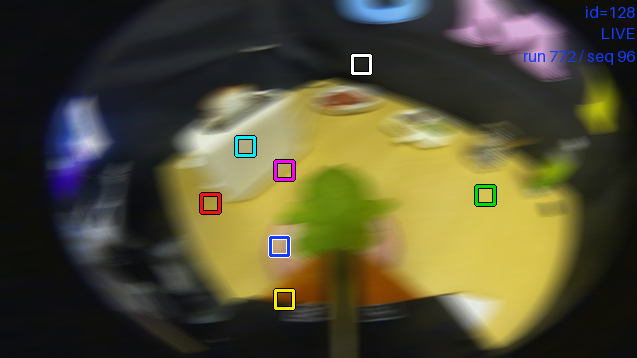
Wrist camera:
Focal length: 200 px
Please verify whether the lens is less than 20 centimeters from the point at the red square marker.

No.

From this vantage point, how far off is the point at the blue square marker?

That's 29.1 centimeters.

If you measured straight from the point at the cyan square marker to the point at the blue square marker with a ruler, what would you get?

approx 19.6 centimeters

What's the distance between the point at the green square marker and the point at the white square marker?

It comes to 67.1 centimeters.

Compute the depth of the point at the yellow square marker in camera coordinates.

Close to 8.0 centimeters.

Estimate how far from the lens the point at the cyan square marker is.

Close to 31.2 centimeters.

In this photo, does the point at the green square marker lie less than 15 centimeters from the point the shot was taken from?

No.

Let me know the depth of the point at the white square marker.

The depth is 62.3 centimeters.

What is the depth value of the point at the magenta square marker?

42.9 centimeters or so.

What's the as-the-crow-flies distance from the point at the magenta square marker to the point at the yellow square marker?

About 36.5 centimeters apart.

